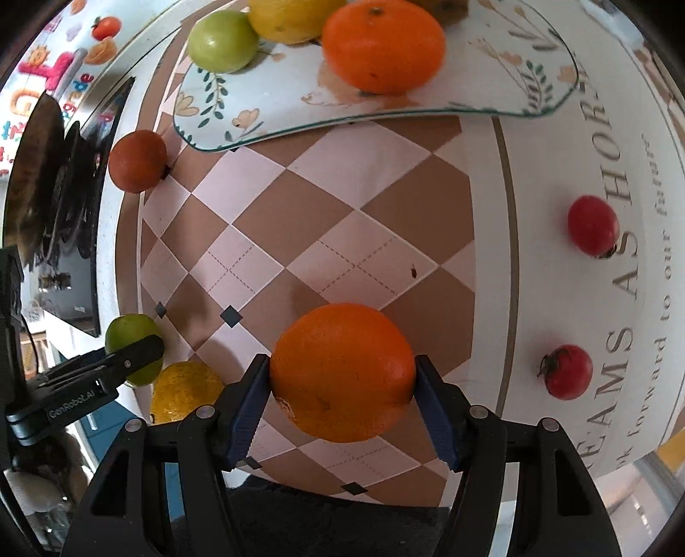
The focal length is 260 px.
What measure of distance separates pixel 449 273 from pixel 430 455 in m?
0.110

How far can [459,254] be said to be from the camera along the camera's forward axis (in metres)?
0.122

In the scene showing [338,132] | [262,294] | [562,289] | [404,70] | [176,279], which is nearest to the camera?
[404,70]

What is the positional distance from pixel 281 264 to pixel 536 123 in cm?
17.9

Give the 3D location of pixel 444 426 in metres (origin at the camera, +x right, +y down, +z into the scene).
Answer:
(0.033, 0.042, 0.071)

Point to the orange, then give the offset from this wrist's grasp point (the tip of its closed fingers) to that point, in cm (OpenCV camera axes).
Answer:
[342,372], offset (0.0, -0.6, -3.4)

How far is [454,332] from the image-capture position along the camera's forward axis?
0.126 meters

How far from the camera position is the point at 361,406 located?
0.093 metres

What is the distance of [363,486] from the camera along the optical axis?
14.7cm

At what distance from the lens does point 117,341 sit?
0.485 ft

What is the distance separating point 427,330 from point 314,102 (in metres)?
0.145

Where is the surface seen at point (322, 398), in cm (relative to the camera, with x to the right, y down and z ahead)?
(-0.7, 4.1, 9.4)

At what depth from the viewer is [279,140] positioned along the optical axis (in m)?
0.145

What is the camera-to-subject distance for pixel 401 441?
0.138 m

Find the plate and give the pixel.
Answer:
[291, 115]

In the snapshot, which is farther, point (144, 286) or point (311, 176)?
point (144, 286)

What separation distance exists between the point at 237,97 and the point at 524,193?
0.197 m

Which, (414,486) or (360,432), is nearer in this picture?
(360,432)

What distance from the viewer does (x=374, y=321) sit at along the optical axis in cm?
10.5
